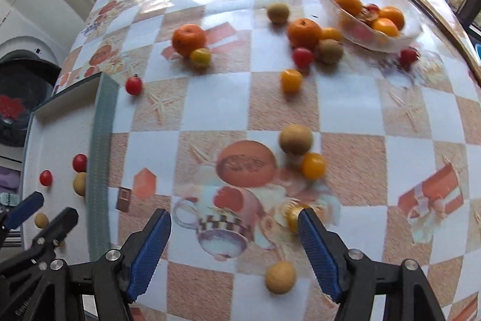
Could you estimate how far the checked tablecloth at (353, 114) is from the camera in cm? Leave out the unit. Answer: 17.2
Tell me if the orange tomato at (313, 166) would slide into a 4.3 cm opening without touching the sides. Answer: Yep
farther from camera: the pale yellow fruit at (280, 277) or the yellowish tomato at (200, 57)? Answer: yellowish tomato
